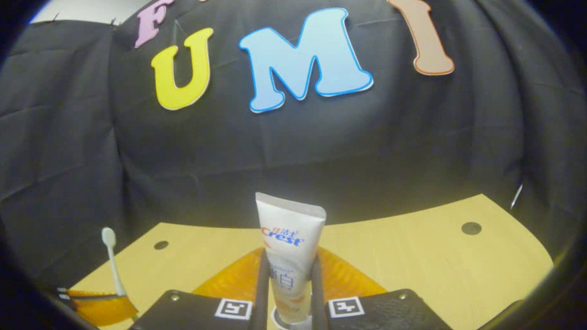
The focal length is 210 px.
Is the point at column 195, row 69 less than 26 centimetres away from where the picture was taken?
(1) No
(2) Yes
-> (1)
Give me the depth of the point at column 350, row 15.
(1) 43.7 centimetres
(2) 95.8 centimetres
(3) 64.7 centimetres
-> (1)
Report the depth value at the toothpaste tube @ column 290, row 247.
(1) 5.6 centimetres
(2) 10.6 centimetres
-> (2)
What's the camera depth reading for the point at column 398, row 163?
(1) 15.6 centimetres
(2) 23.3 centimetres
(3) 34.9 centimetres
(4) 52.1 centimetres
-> (4)
